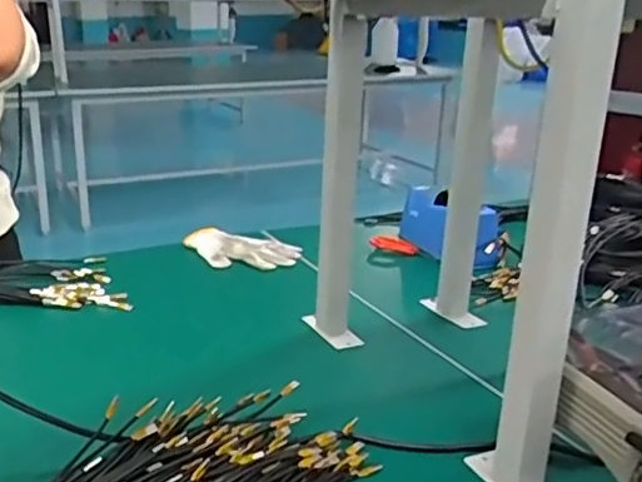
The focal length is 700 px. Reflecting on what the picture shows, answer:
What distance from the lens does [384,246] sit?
1.251 m

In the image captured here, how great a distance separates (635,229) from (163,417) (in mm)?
927

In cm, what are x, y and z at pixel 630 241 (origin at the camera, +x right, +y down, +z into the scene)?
(50.1, 0.1, 120.4)

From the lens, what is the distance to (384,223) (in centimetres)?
140.8

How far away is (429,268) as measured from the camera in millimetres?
1170

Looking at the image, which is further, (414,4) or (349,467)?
(414,4)

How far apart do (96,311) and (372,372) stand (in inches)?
15.81

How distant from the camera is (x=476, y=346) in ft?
2.902

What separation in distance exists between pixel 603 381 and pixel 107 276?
2.474ft

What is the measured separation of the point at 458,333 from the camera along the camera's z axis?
0.936 metres

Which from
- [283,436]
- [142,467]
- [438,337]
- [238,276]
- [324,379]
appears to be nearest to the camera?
[142,467]

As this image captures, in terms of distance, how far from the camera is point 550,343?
1.959 feet

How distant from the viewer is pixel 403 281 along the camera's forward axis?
3.697ft

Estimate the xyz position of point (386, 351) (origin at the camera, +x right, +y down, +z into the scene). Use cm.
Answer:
(7.9, 13.6, 87.7)

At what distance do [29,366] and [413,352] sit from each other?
0.495 metres

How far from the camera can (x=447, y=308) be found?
3.310 ft

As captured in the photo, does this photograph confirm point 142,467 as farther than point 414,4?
No

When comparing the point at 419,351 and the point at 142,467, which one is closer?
the point at 142,467

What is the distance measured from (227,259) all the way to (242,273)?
0.120ft

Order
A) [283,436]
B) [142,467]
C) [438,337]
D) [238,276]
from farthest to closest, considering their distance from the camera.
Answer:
[238,276] > [438,337] > [283,436] > [142,467]

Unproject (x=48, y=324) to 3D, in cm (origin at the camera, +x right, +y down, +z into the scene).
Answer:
(-37.5, 11.6, 93.1)

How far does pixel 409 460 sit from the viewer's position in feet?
2.158

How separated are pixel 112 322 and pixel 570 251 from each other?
25.43 inches
